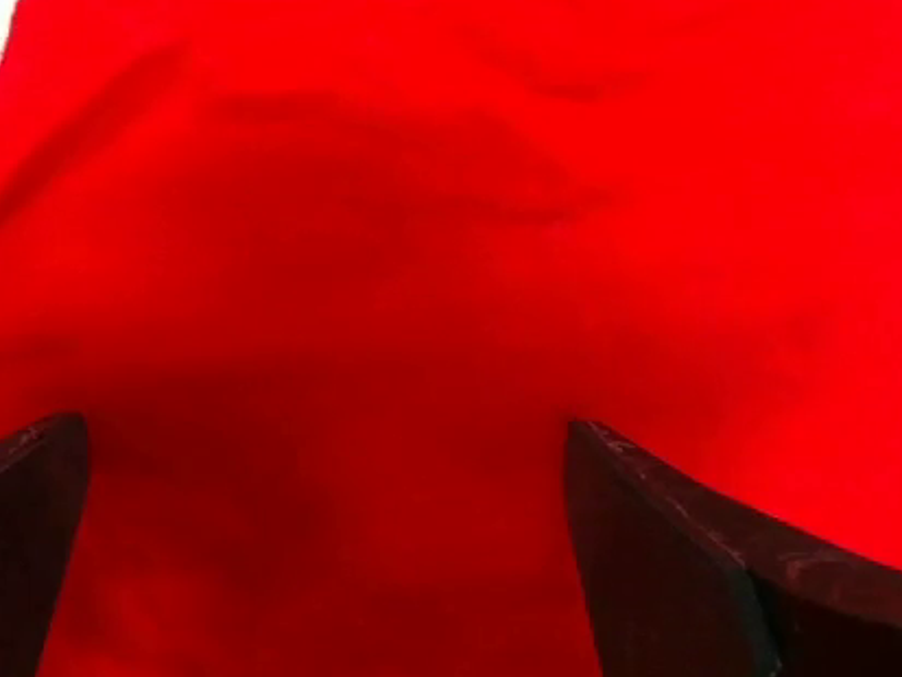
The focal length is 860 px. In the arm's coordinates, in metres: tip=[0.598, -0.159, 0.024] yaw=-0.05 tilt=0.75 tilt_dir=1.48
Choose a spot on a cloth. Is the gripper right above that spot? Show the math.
Cloth: at (433, 136)
Going straight down, the gripper lands at: (319, 438)
Gap right in the image ≈ 0.019 m
Gap up in the image ≈ 0.051 m
Image right, in the arm's axes = (cos(yaw), sin(yaw)) = (cos(-0.05), sin(-0.05)) = (0.999, -0.050)
Image up, in the arm's axes = (-sin(yaw), cos(yaw)) = (0.050, 0.999)
Move = gap right × image right + gap up × image up = 0.019 × (0.999, -0.050) + 0.051 × (0.050, 0.999) = (0.022, 0.050) m
Goal = tip + move = (0.598, -0.159) + (0.022, 0.050) = (0.620, -0.109) m
Length of the move = √(0.022² + 0.050²) = 0.055 m
Lined up (within 0.02 m)? 0.055 ≥ 0.02, so no
